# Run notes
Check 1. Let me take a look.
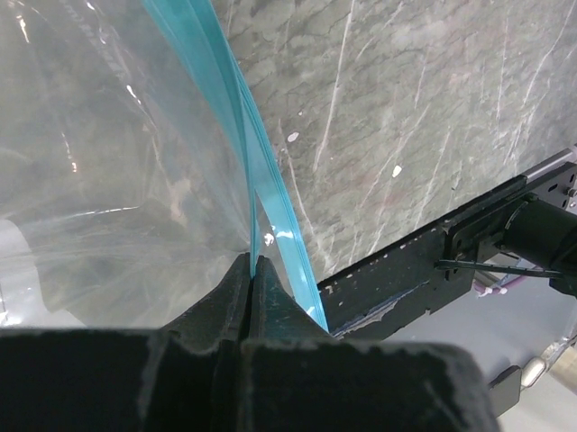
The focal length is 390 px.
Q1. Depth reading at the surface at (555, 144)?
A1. The picture puts the surface at (555, 144) at a depth of 425mm.

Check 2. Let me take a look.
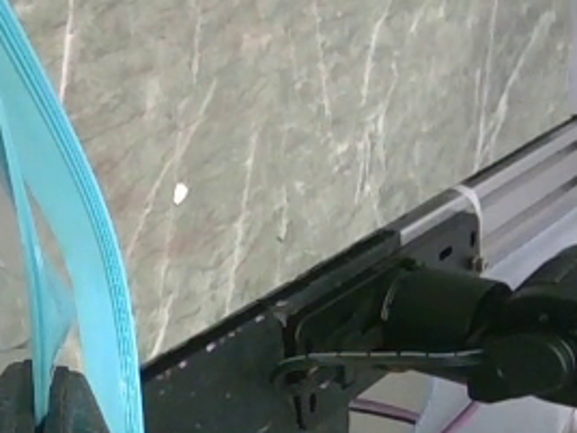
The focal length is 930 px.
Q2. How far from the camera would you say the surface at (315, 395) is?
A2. The distance between the lens and the surface at (315, 395) is 530mm.

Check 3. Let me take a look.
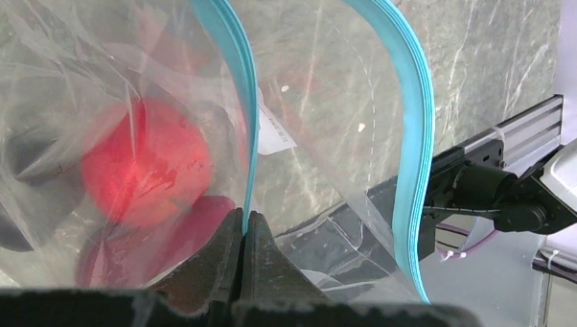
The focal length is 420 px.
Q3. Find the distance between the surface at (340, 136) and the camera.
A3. From the lens, the surface at (340, 136) is about 418mm away.

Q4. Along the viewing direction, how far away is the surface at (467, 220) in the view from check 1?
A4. The camera sees the surface at (467, 220) in the view from check 1 at a depth of 395mm.

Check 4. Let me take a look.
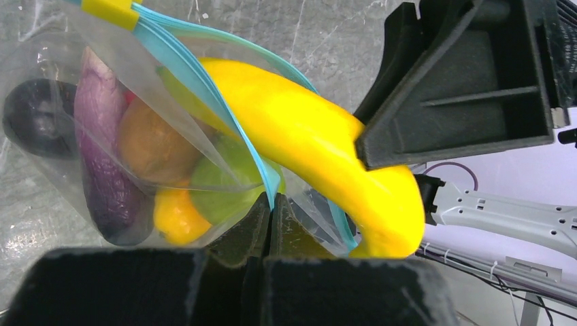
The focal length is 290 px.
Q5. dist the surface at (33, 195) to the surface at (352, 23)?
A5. Going straight from the surface at (33, 195) to the surface at (352, 23) covers 512mm.

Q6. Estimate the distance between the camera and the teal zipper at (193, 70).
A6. The estimated depth of the teal zipper at (193, 70) from the camera is 120mm.

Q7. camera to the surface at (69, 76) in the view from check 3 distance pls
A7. The surface at (69, 76) in the view from check 3 appears at a camera distance of 258mm.

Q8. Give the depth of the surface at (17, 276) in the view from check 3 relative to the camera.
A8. Seen from the camera, the surface at (17, 276) in the view from check 3 lies at a depth of 264mm.

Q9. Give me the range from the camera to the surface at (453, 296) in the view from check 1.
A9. The distance from the camera to the surface at (453, 296) in the view from check 1 is 453mm.

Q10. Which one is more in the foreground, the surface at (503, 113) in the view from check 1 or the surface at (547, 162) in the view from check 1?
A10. Measured from the camera, the closer of the surface at (503, 113) in the view from check 1 and the surface at (547, 162) in the view from check 1 is the surface at (503, 113) in the view from check 1.

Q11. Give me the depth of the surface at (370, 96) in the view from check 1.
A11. The z-distance from the camera to the surface at (370, 96) in the view from check 1 is 270mm.

